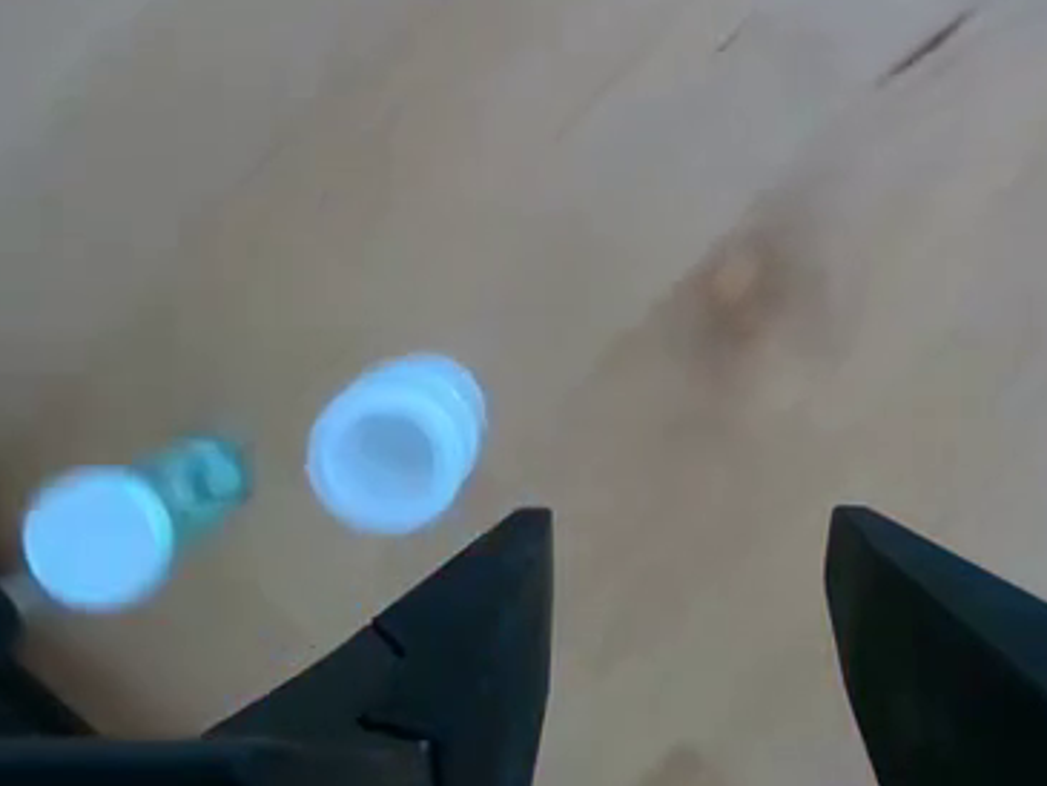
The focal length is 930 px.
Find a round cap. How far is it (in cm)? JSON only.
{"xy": [96, 523], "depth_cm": 18.2}
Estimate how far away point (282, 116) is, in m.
0.234
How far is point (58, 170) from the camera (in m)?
0.232
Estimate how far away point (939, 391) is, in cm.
25.4
